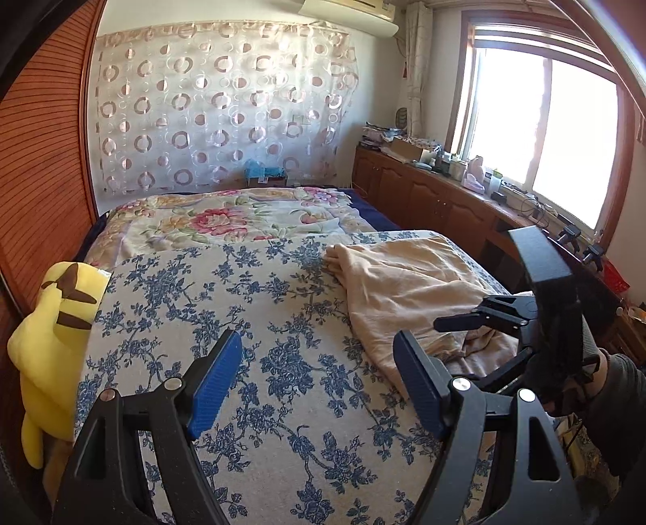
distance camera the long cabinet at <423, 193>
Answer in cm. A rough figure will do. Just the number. 156
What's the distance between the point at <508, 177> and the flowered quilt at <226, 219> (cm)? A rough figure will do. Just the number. 183
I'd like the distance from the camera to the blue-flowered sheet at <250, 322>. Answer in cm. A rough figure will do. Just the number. 26
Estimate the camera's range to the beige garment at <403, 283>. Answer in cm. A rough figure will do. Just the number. 32
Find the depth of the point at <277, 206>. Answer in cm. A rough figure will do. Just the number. 122
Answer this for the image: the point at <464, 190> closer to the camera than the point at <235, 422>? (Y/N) N
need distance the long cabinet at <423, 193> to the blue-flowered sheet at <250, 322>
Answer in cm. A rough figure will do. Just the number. 164
